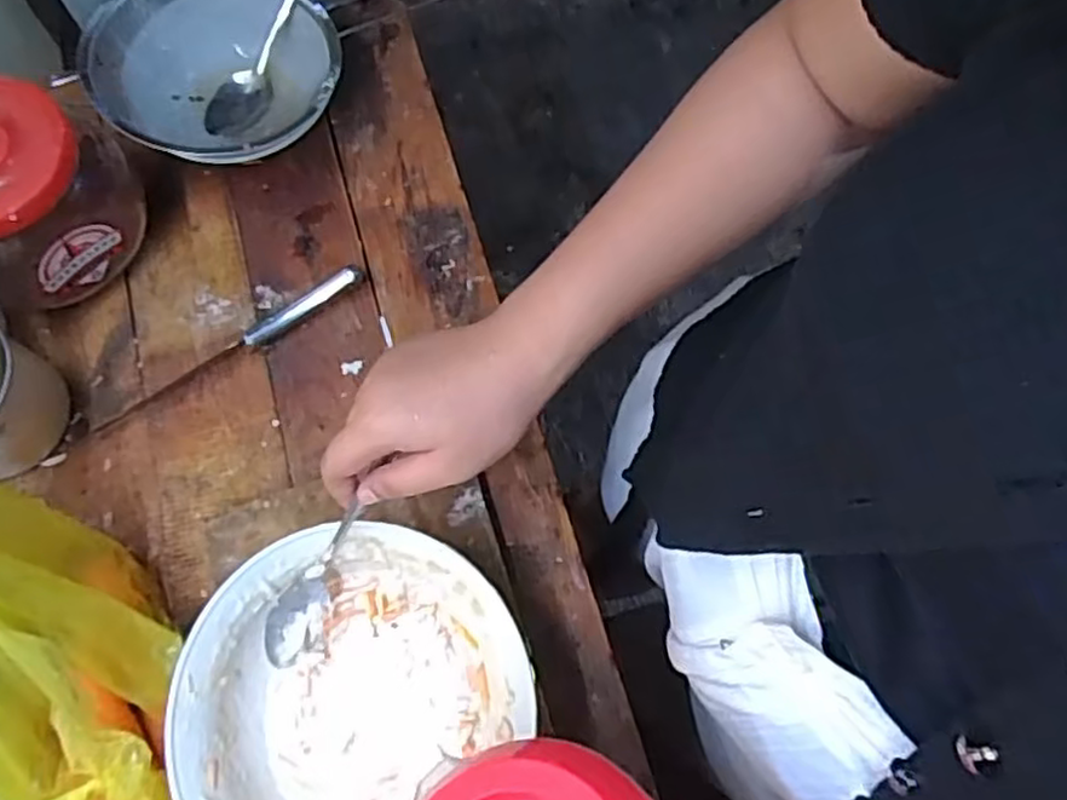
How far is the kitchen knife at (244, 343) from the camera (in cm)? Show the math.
Opposite edges: (97, 435), (363, 269)
Actual size parallel to the image plane ≈ 21.7 cm
Apparent size = sqrt((363 - 97)^2 + (435 - 269)^2) = 314 px
Focal length ≈ 800 px
Depth = focal length * actual size / apparent size = 800 * 21.7 / 314 = 55.3 cm
